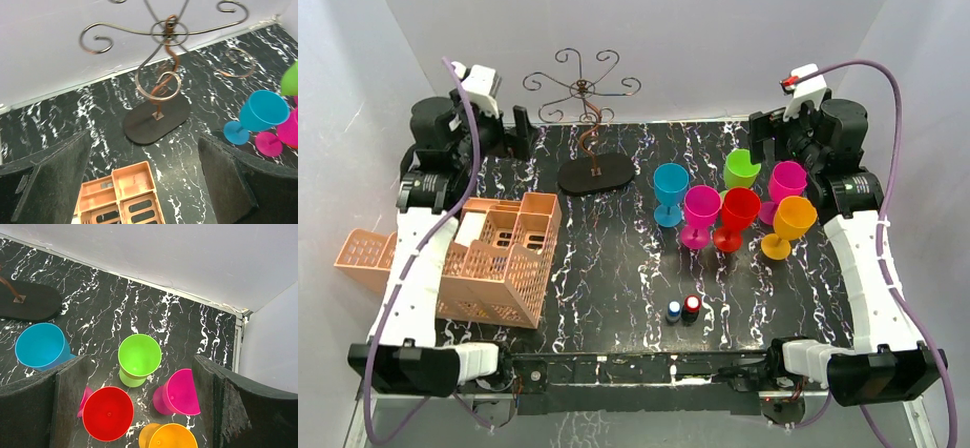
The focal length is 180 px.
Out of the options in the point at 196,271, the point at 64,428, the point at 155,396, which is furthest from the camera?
the point at 196,271

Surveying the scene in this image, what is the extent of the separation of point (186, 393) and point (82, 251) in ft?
1.805

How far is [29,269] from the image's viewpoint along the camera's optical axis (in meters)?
0.573

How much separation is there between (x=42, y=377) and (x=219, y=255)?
549 millimetres

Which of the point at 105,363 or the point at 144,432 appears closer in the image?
the point at 144,432

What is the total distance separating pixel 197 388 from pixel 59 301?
1.697ft

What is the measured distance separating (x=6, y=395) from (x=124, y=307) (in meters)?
0.525

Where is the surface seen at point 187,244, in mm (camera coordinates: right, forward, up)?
(105, 504, 258)

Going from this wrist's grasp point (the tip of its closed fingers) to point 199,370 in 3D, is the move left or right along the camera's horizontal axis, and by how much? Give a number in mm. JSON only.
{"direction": "right", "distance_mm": 44}

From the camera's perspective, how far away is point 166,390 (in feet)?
1.094

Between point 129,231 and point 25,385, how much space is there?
1.758 feet

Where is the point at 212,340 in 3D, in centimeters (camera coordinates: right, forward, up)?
(20.0, 57.9, -0.9)

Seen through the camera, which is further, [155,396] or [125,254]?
[125,254]

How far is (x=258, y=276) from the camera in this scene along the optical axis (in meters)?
0.531

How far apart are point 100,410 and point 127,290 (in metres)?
0.381

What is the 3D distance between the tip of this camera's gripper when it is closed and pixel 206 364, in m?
0.054

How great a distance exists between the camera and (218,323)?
608 mm

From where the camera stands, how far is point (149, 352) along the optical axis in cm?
39.2

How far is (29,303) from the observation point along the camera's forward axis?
50.9 centimetres

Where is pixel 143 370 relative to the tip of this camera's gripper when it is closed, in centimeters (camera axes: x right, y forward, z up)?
(-0.6, 25.6, -5.4)

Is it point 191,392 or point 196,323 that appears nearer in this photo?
point 191,392

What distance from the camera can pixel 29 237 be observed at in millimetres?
612

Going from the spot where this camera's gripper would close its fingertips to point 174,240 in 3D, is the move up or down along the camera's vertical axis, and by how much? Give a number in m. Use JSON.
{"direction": "up", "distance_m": 0.286}

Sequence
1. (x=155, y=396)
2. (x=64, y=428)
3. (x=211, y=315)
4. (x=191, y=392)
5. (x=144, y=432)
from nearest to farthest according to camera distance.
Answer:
(x=64, y=428) < (x=191, y=392) < (x=144, y=432) < (x=155, y=396) < (x=211, y=315)

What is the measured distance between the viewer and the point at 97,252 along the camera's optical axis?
596 millimetres

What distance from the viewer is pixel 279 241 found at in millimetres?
434

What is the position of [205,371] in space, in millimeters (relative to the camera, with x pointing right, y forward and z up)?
(36, 117, -21)
